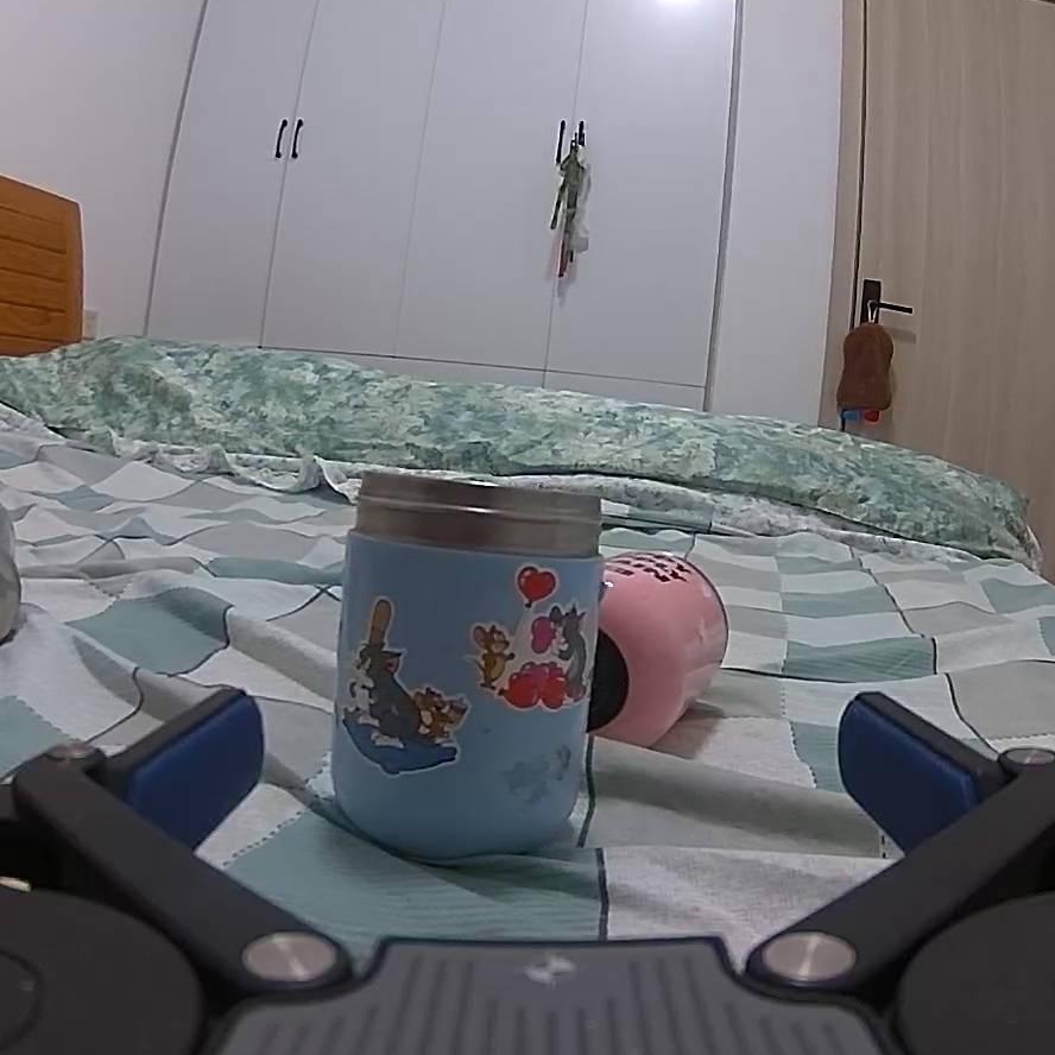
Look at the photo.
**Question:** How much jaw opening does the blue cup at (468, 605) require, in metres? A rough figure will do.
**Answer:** 0.08

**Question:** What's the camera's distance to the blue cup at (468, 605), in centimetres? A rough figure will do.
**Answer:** 24

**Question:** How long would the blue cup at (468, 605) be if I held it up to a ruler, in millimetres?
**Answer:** 110

